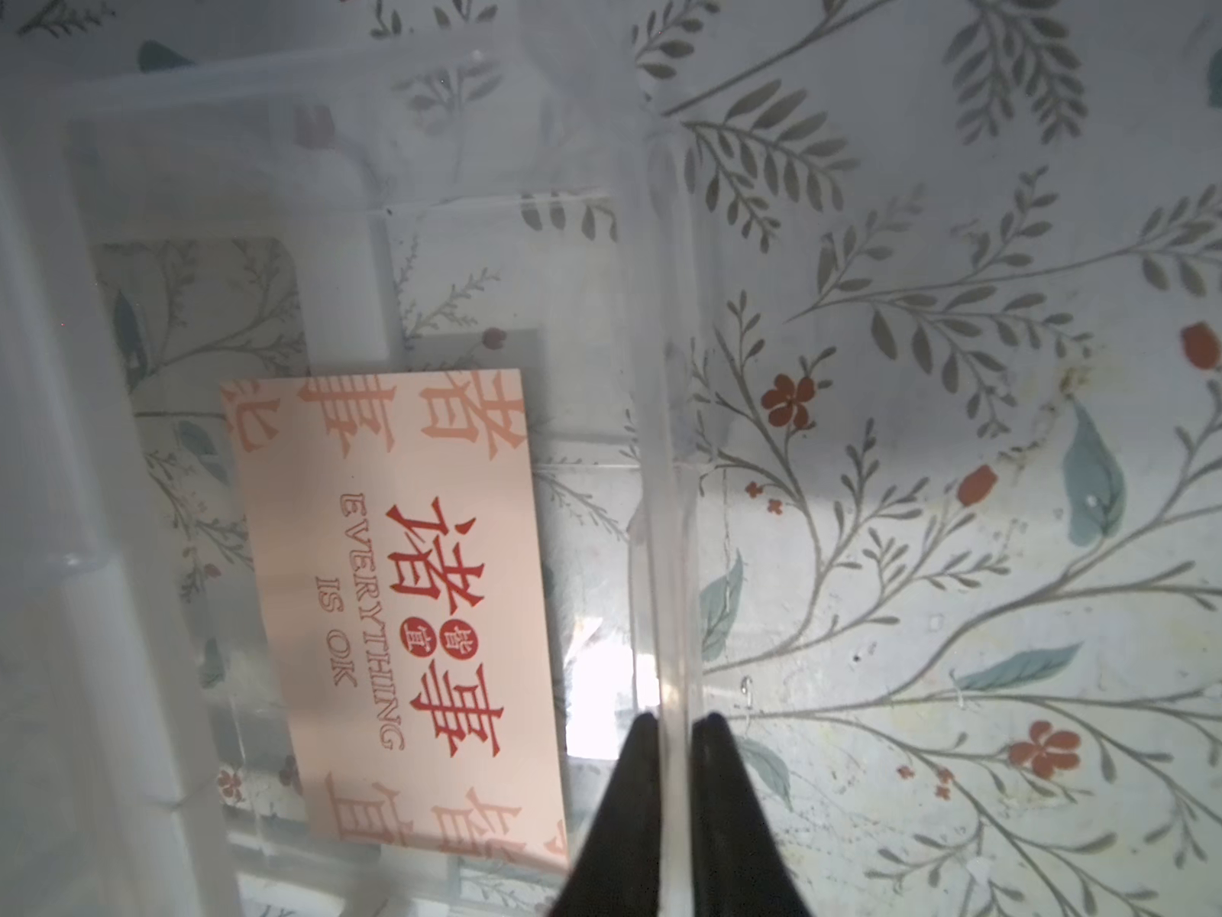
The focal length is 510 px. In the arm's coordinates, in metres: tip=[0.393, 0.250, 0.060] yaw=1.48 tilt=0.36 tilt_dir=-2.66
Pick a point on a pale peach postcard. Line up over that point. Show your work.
Pale peach postcard: pixel (384, 466)
Spot straight below the gripper: (723, 616)
Gap right in the image: about -0.099 m
Gap up in the image: about 0.037 m
Image right, in the arm's axes = (cos(yaw), sin(yaw)) = (cos(1.48), sin(1.48)) = (0.091, 0.996)
Image up, in the arm's axes = (-sin(yaw), cos(yaw)) = (-0.996, 0.091)
Move = gap right * image right + gap up * image up = -0.099 * (0.091, 0.996) + 0.037 * (-0.996, 0.091) = (-0.046, -0.095) m
New position = tip + move = (0.393, 0.250) + (-0.046, -0.095) = (0.347, 0.155) m
Distance to move = sqrt((-0.046)^2 + (-0.095)^2) = 0.106 m
Lined up to begin with (within 0.02 m)? 0.106 >= 0.02, so no
